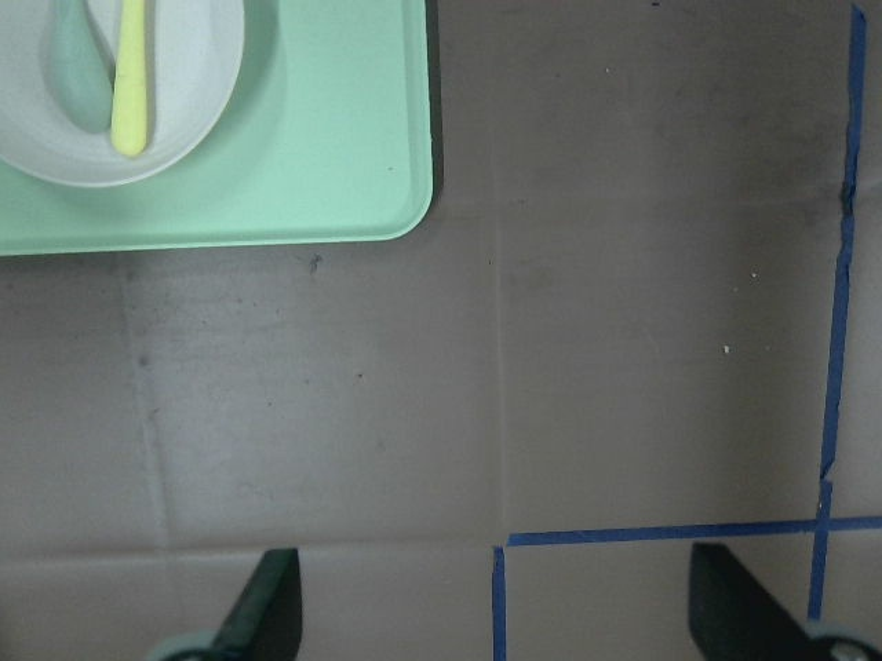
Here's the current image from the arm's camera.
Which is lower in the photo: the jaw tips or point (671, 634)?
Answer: In the photo, point (671, 634) appears lower than the jaw tips.
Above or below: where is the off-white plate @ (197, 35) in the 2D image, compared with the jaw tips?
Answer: The off-white plate @ (197, 35) appears above the jaw tips in the 2D image.
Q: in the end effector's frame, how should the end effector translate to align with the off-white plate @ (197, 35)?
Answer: 6.5 in to the left and 8.5 in up, then it's aligned.
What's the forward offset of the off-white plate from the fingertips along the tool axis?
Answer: Something like 10.0 in.
